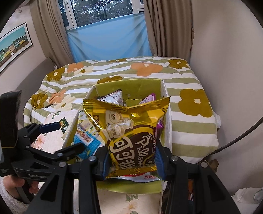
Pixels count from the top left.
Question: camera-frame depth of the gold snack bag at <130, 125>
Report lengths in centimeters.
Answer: 8.5 centimeters

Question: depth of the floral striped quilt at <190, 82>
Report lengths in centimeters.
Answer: 74.1 centimeters

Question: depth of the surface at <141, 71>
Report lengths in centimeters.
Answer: 90.5 centimeters

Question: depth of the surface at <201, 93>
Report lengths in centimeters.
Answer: 64.0 centimeters

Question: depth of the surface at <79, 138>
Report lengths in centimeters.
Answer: 14.9 centimeters

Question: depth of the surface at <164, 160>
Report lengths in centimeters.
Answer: 7.4 centimeters

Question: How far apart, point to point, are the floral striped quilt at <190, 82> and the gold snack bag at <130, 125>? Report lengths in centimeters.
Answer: 85.2 centimeters

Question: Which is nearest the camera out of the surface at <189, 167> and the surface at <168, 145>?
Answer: The surface at <189, 167>

